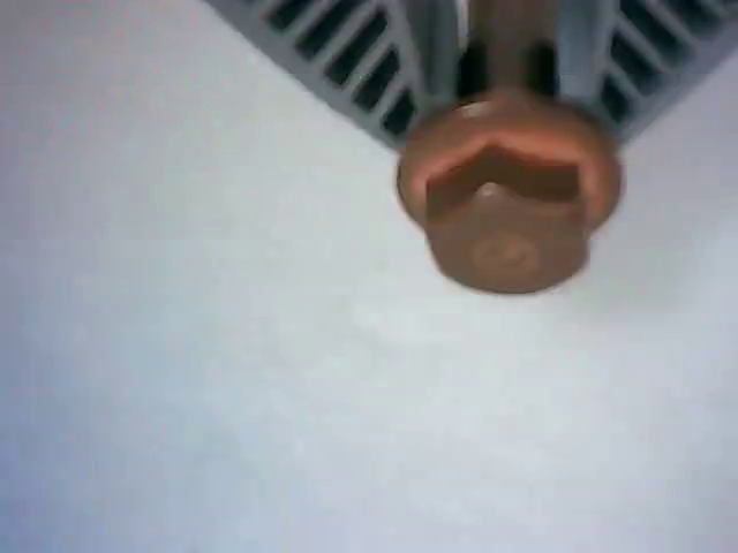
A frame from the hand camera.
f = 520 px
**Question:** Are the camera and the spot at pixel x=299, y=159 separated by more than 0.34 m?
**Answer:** no

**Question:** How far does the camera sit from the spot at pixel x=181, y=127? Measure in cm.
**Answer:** It's roughly 14.8 cm from the lens.

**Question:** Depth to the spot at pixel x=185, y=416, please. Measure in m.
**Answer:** I'd say 0.192 m.

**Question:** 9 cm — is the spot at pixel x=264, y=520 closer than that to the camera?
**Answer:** no

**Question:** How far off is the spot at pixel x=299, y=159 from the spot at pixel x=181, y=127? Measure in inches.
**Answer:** Around 1.3 in.

